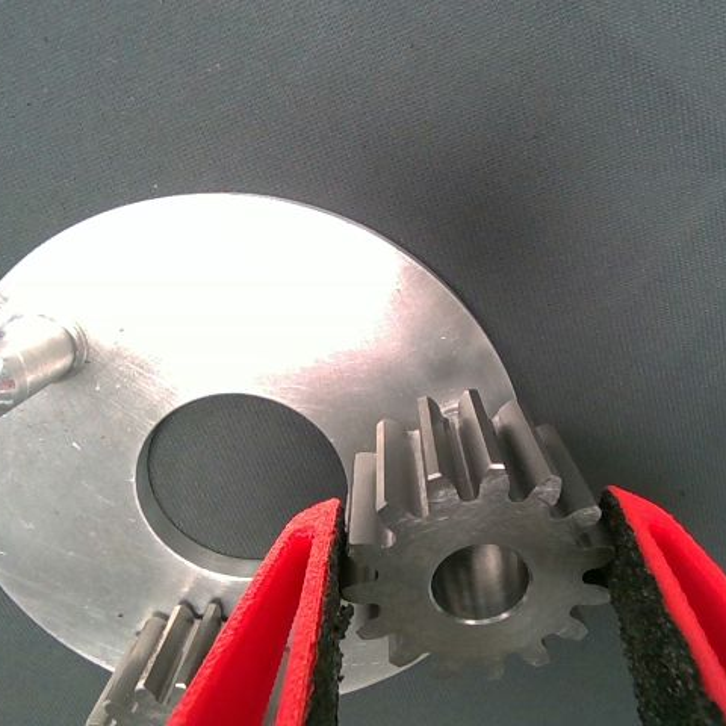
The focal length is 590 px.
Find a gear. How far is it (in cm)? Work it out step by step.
Pixel: (475, 567)
Endpoints: (348, 527), (607, 539)
Apparent size = sqrt((607 - 348)^2 + (539 - 527)^2) = 259 px
Actual size: about 3.8 cm
Depth = focal length * actual size / apparent size = 590 * 3.8 / 259 = 8.7 cm
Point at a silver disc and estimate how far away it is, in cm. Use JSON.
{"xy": [233, 348], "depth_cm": 12.7}
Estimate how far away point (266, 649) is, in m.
0.072
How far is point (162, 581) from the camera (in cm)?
14.5
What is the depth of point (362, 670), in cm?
15.6
